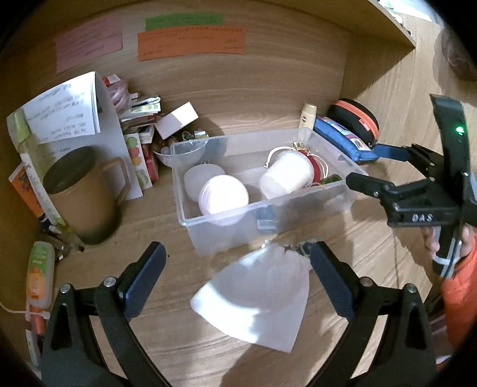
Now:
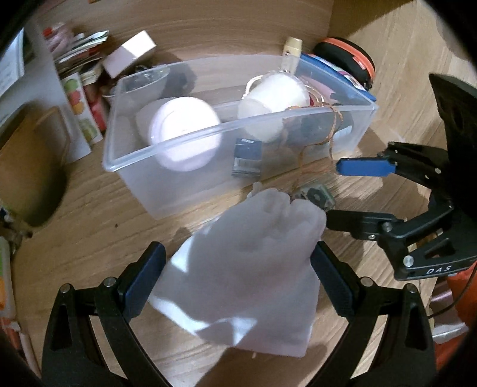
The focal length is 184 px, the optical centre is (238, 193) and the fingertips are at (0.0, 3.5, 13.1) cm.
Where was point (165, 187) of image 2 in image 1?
[210, 236]
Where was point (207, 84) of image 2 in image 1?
[237, 147]
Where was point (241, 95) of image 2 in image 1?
[264, 164]
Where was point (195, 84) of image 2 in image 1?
[226, 147]
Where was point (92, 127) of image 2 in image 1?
[145, 176]
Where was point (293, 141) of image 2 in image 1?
[298, 206]
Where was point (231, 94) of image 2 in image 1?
[256, 161]
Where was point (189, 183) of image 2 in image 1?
[225, 234]
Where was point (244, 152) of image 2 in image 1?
[264, 215]
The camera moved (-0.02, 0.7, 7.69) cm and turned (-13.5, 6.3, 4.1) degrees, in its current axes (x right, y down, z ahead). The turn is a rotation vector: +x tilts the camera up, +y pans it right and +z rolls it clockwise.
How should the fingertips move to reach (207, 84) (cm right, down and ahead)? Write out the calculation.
Match in image 1: (237, 147)
Lens distortion: too large to triangulate
Estimated depth ≈ 21.2 cm
Right of the camera ≈ -4.1 cm
Down from the camera ≈ -14.5 cm
Offset = (right, down, depth) - fingertips = (-4.1, -14.5, 21.2) - (0.0, 3.5, 13.1) = (-4.1, -18.0, 8.1) cm
Is that point where the fingertips would close? no
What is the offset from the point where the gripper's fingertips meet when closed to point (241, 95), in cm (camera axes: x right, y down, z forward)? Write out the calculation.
Match in image 1: (264, 164)
Lens distortion: too large to triangulate
Estimated depth ≈ 24.8 cm
Right of the camera ≈ 0.5 cm
Down from the camera ≈ -14.7 cm
Offset = (right, down, depth) - fingertips = (0.5, -14.7, 24.8) - (0.0, 3.5, 13.1) = (0.5, -18.2, 11.7) cm
Is that point where the fingertips would close? no
